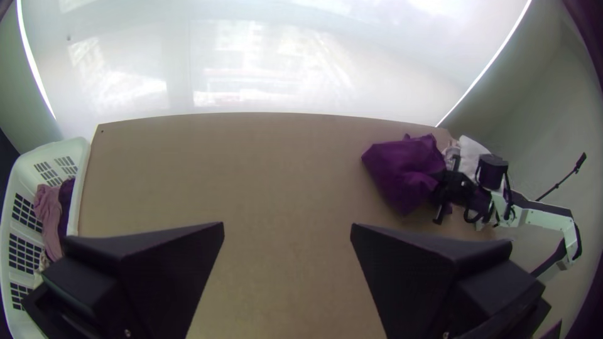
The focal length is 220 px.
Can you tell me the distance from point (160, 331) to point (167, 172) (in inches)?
14.66

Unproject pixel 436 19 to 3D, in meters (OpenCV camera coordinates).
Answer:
(0.537, -0.553, 0.477)

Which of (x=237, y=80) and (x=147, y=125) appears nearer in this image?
(x=147, y=125)

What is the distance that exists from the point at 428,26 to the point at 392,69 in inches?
9.48

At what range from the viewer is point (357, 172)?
0.474 metres

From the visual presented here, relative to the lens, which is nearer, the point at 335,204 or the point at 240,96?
the point at 335,204

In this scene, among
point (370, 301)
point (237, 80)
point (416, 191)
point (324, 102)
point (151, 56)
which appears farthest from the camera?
point (324, 102)

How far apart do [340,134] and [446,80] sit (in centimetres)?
74.0

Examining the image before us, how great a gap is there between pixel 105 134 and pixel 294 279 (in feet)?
1.677

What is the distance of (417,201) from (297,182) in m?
0.259

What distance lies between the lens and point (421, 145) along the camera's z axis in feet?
1.564

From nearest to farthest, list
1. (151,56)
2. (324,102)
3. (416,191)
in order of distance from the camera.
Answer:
1. (416,191)
2. (151,56)
3. (324,102)

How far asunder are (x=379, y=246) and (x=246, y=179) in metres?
0.340

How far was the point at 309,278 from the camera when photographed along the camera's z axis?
1.093ft

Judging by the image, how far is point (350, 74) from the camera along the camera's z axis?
0.709 metres

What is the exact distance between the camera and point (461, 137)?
57.0cm

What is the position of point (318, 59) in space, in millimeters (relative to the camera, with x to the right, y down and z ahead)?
(107, -378, 642)

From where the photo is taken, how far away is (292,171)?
43.4 cm

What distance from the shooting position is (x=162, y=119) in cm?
42.7

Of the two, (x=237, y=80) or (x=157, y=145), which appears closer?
(x=157, y=145)

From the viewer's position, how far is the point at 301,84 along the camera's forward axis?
0.722 meters

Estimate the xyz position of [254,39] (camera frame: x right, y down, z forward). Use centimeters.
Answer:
(-9.3, -39.5, 54.6)

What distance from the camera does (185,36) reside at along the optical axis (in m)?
0.474
